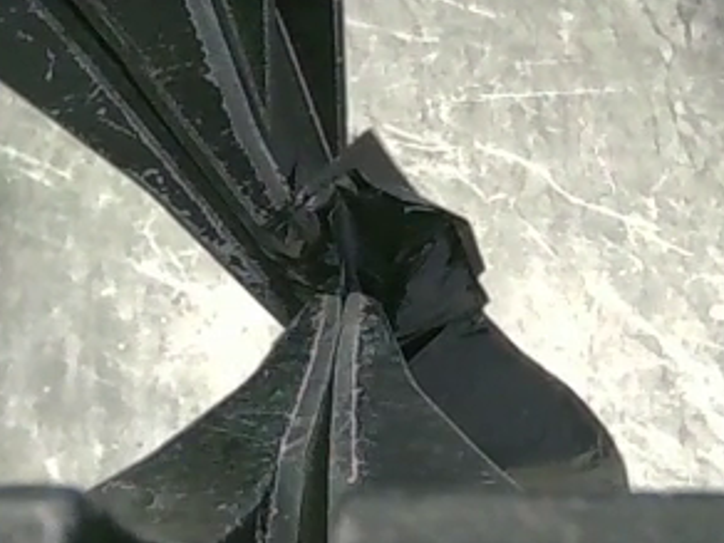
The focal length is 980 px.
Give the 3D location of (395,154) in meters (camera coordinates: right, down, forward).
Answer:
(0.019, -0.068, 0.561)

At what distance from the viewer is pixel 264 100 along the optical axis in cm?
14.4

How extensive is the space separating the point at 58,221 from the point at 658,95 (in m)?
0.356

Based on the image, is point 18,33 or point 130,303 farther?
point 130,303

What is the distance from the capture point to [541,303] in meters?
0.514

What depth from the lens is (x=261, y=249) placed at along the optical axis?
0.487 feet

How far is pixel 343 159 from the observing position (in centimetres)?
16.1

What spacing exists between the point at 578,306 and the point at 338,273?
0.380 m

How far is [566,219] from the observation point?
1.747 ft

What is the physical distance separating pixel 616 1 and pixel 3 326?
408mm

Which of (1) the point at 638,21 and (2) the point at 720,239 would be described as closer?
(2) the point at 720,239

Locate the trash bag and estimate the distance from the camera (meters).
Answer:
[410,269], 0.162 meters

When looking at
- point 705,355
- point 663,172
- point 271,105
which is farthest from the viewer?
point 663,172

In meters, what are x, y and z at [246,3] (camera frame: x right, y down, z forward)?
(-0.018, -0.041, 0.146)

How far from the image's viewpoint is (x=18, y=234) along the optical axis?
1.862ft

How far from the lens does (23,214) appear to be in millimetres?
573

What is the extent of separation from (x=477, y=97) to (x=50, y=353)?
0.281m

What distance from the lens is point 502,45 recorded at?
1.918ft
